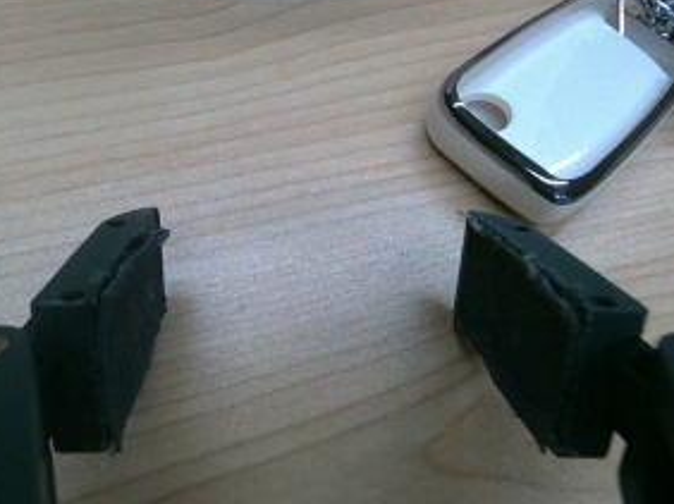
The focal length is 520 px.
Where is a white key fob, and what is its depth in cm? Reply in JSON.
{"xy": [548, 106], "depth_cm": 12.0}
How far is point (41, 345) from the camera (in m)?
0.065
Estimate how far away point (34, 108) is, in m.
0.134
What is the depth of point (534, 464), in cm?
9.3
